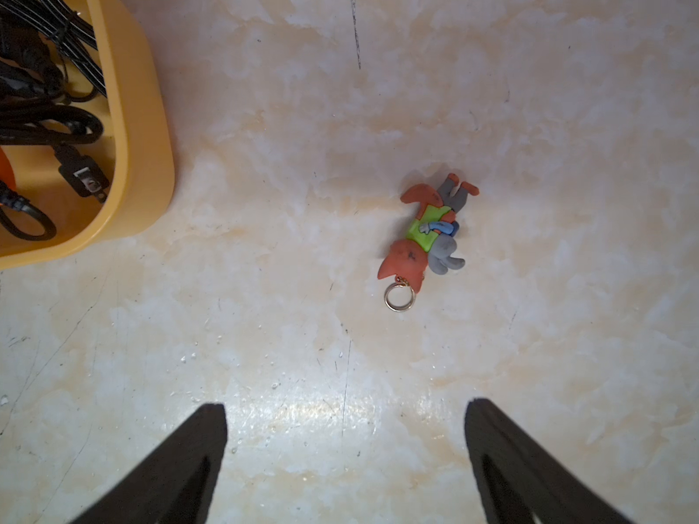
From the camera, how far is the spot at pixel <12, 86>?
Looks like 17.1 centimetres.
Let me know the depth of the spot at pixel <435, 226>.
Close to 19.2 centimetres.
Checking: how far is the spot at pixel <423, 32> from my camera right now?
I'd say 20.3 centimetres.
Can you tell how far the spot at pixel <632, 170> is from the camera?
21.5 centimetres.
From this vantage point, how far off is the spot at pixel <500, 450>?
7.8 centimetres from the camera.
